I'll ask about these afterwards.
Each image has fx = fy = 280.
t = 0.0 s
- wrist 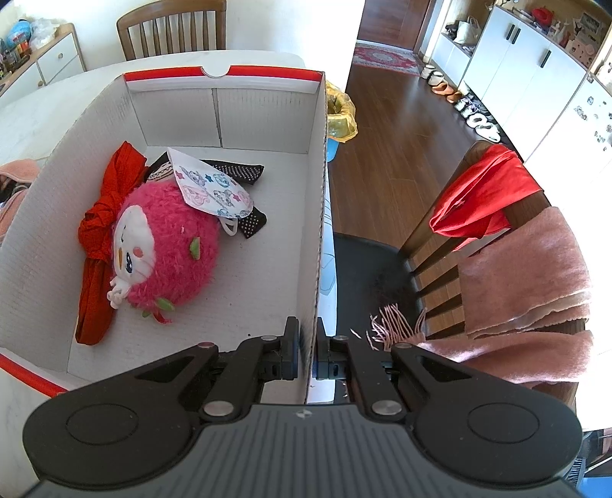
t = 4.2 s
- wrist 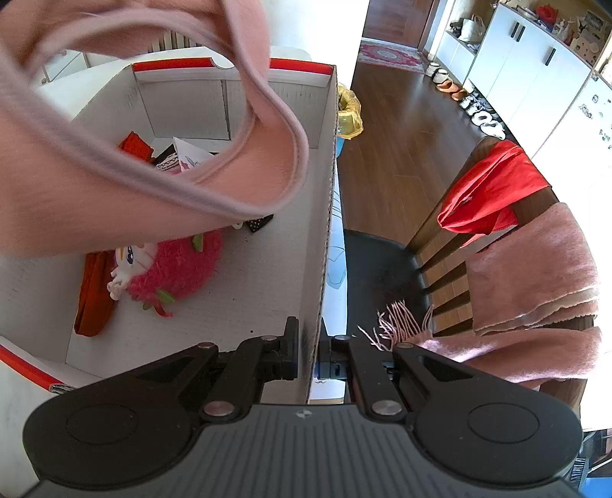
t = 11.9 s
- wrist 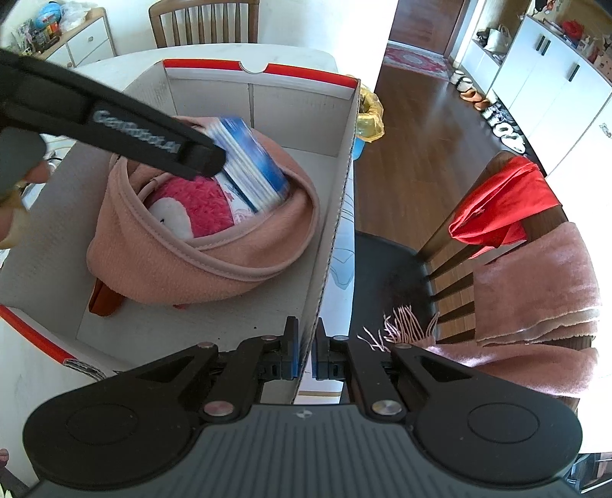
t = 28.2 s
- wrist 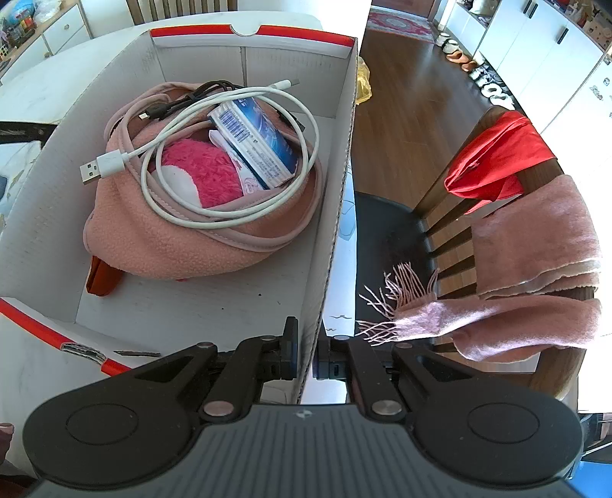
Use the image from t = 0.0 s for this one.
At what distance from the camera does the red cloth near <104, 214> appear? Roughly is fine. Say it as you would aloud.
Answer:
One hundred eighty-six millimetres
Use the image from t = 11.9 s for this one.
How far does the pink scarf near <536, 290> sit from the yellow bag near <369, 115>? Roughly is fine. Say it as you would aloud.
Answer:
One thousand fourteen millimetres
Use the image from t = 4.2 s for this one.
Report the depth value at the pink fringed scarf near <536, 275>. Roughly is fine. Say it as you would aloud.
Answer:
Two hundred seventy-four millimetres
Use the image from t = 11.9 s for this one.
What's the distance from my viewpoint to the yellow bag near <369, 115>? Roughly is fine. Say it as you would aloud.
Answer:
One thousand sixty-four millimetres
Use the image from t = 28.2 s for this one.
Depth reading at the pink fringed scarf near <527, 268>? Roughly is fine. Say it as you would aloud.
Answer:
Three hundred millimetres
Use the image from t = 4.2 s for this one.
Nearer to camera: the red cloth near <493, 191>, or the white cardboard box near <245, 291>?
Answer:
The white cardboard box
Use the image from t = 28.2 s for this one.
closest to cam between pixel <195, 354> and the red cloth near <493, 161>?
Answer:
Pixel <195, 354>
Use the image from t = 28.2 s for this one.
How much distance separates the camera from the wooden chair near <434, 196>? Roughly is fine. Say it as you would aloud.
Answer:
Five hundred twenty-three millimetres
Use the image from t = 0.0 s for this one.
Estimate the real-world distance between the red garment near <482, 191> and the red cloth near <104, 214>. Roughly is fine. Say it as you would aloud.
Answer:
Four hundred sixty-five millimetres
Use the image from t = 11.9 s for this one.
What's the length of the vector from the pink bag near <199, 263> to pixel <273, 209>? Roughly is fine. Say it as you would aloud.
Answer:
Sixty-six millimetres
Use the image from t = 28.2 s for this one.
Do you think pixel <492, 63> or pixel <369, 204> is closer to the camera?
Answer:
Pixel <369, 204>
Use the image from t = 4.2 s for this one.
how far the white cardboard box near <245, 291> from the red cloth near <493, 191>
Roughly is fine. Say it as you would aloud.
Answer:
Three hundred seventy-one millimetres
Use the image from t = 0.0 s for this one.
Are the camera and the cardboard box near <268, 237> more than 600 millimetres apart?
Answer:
No
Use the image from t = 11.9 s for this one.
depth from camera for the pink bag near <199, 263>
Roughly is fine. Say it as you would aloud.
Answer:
One hundred fifty-eight millimetres
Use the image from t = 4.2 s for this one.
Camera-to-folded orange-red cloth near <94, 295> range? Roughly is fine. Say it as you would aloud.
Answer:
One hundred seventy millimetres
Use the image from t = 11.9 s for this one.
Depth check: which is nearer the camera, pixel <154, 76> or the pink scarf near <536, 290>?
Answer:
Pixel <154, 76>
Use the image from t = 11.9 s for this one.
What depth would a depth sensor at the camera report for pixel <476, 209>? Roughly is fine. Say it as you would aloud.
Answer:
Three hundred ninety-two millimetres
